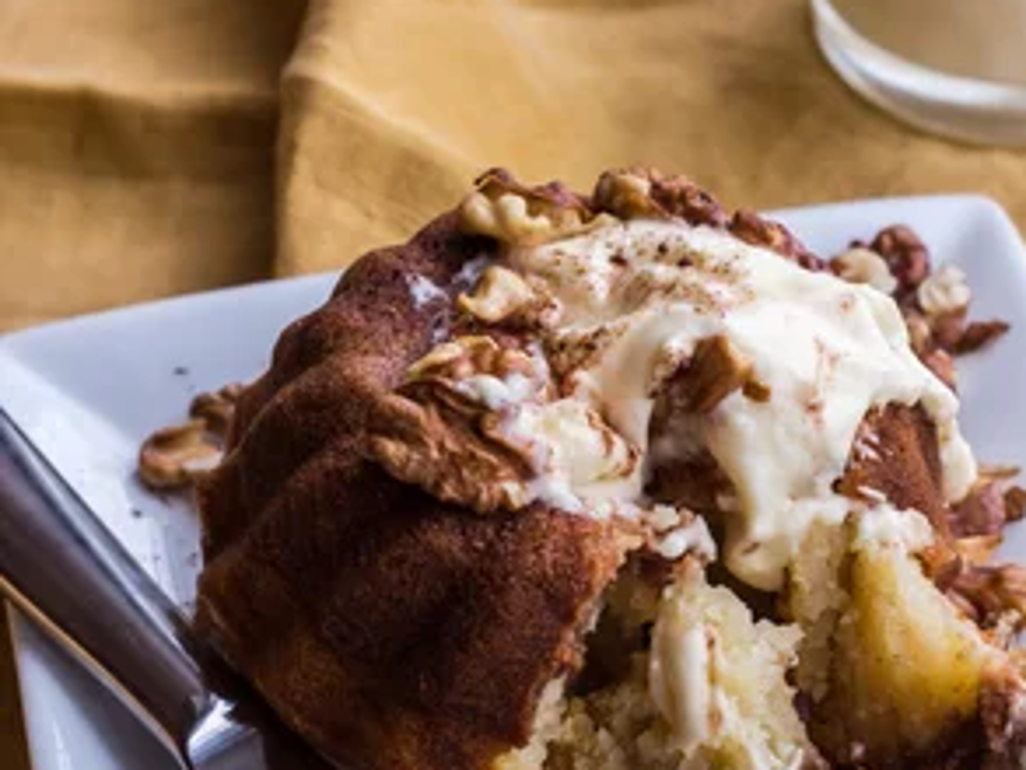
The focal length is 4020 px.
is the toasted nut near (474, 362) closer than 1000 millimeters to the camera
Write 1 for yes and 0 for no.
1
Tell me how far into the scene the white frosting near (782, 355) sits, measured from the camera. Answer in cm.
49.9 centimeters.
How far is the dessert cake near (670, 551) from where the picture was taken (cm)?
49.2 centimeters.
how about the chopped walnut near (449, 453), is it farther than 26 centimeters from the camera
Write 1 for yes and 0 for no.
1
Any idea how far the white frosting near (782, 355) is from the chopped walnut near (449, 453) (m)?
0.044 meters.
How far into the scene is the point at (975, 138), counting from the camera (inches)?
25.5 inches.
